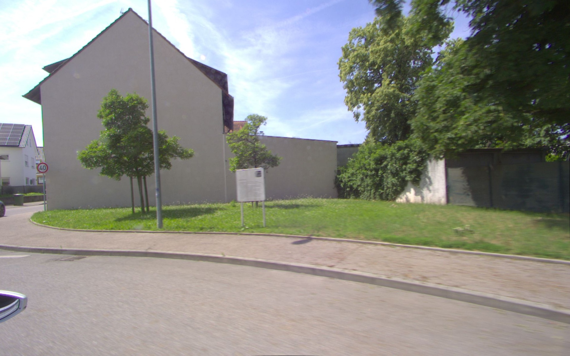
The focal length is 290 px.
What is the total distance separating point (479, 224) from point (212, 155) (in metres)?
15.1

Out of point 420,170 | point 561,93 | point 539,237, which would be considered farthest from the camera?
point 420,170

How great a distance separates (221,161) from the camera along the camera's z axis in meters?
18.5

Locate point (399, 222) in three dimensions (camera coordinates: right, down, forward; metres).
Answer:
(2.93, 0.98, 7.50)

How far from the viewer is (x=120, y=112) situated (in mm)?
11656

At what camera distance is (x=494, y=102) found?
25.6 feet

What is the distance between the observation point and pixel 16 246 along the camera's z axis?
764 centimetres

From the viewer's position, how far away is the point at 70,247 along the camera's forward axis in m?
7.16

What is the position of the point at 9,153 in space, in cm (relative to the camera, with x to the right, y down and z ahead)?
(-3537, -370, 3736)

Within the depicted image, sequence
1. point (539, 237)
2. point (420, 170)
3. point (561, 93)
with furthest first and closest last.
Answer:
point (420, 170) → point (561, 93) → point (539, 237)

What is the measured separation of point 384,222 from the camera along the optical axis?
7.79 metres

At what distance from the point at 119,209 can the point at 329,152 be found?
13.4 metres

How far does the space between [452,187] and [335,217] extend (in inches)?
234

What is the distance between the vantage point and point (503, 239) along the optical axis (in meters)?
5.61

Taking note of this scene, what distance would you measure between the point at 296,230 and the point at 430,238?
3173mm

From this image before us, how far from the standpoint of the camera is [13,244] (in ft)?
25.4

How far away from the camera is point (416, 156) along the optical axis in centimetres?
1335

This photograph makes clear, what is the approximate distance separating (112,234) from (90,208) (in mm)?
8799

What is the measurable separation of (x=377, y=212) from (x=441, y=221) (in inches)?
92.7

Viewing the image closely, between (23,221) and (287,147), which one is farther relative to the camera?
(287,147)

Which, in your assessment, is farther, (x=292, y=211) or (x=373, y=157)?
(x=373, y=157)

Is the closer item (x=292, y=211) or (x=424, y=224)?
(x=424, y=224)

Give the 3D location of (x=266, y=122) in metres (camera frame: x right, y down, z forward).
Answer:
(-0.88, -2.74, 13.72)
